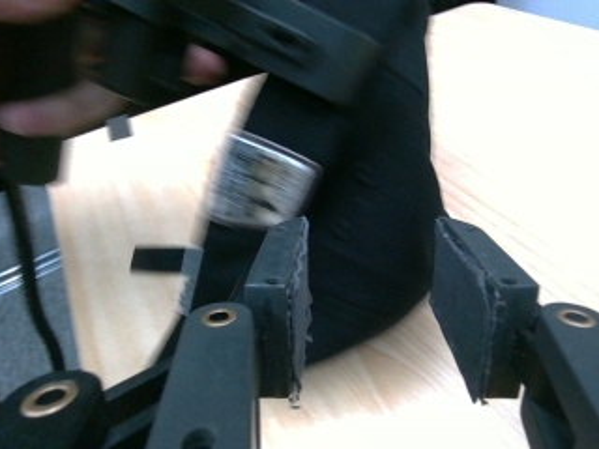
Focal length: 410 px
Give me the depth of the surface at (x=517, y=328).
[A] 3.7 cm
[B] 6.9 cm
B
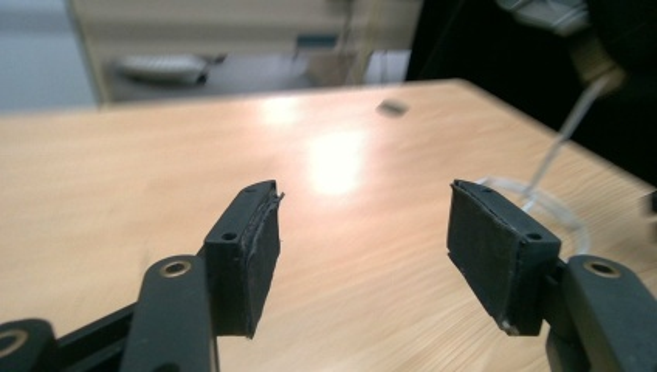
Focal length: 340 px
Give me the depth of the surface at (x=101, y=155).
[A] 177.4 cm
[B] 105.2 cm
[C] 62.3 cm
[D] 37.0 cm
D
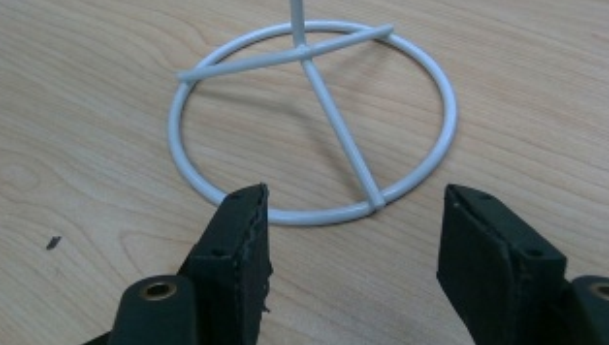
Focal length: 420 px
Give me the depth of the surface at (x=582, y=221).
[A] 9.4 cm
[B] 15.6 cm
B
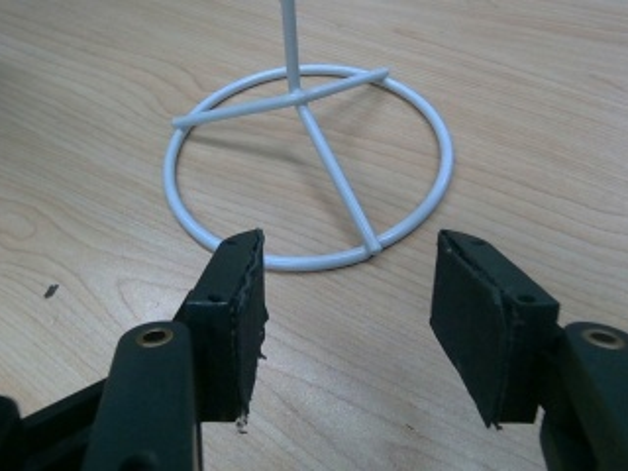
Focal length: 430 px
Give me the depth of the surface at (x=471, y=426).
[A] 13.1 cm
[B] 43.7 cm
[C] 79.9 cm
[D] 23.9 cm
A
